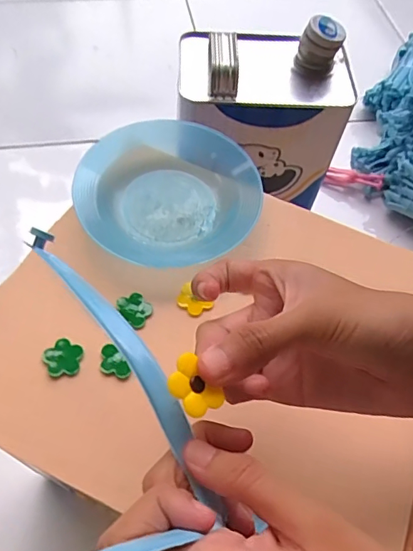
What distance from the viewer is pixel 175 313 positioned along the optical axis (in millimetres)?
308

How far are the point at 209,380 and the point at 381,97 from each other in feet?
2.279

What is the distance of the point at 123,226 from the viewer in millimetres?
332

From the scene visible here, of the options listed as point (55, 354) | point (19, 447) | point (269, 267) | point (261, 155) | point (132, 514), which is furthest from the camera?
point (261, 155)

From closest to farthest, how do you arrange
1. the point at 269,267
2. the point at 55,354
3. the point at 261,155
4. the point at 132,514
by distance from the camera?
the point at 132,514, the point at 269,267, the point at 55,354, the point at 261,155

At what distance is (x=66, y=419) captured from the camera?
0.874ft

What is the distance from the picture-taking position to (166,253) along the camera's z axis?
0.325 m

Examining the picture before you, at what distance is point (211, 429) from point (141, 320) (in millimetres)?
121

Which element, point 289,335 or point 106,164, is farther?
point 106,164

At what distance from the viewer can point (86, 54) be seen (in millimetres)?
1151

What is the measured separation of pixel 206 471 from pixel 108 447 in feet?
0.347

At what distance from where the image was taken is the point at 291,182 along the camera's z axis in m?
0.513

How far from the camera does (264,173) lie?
1.654ft

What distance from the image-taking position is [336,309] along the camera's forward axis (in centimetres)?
18.9

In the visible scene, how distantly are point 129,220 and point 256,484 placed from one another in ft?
0.711

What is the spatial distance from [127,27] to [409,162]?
0.704m

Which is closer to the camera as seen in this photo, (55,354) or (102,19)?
(55,354)

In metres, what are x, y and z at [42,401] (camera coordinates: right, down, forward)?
(-0.095, 0.073, 0.270)

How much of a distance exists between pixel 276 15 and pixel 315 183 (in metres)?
0.583

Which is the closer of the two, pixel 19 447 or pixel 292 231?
pixel 19 447

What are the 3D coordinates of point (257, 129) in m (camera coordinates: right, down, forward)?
(0.049, -0.138, 0.450)

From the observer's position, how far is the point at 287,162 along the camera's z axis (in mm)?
490

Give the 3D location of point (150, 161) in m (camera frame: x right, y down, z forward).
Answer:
(-0.044, -0.088, 0.364)
